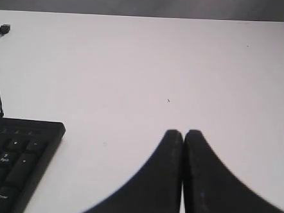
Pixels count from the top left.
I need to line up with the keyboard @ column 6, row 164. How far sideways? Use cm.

left by 16.3

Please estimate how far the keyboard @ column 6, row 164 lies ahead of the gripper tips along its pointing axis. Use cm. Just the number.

15.7

